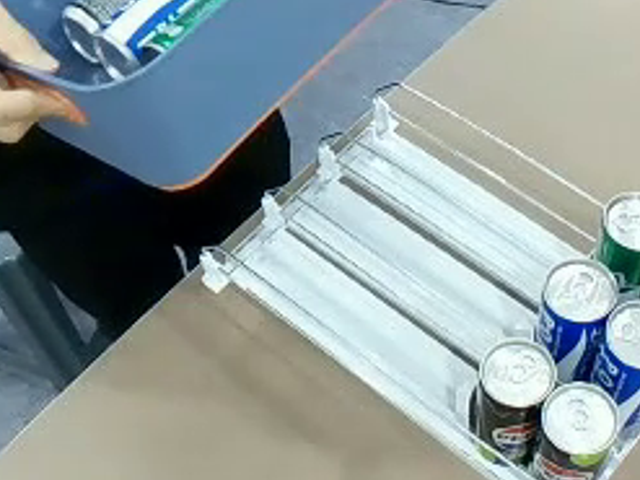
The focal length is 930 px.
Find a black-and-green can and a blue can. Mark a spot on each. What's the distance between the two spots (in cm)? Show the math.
Black-and-green can: pixel (636, 237), depth ≈ 63.8 cm
Blue can: pixel (579, 302), depth ≈ 61.7 cm
Gap in the image plane ≈ 6.7 cm
Depth gap = 63.8 − 61.7 = 2.1 cm
Distance = √(gap in the image plane² + depth gap²) = √(6.7² + 2.1²) = 7.0 cm
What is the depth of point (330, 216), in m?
0.836
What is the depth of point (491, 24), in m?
0.938
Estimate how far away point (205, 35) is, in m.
0.544
